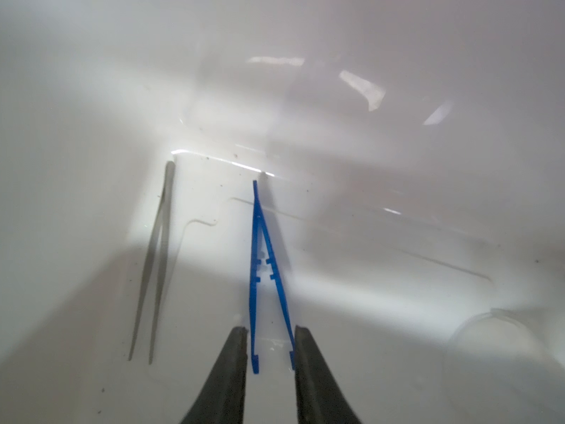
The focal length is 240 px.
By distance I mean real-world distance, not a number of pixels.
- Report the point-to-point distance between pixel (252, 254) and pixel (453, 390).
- approximately 14.3 centimeters
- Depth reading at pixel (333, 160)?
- approximately 15.8 centimeters
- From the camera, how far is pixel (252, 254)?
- approximately 15.5 centimeters
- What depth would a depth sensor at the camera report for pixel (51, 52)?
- approximately 16.1 centimeters
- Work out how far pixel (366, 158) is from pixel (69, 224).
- approximately 20.5 centimeters
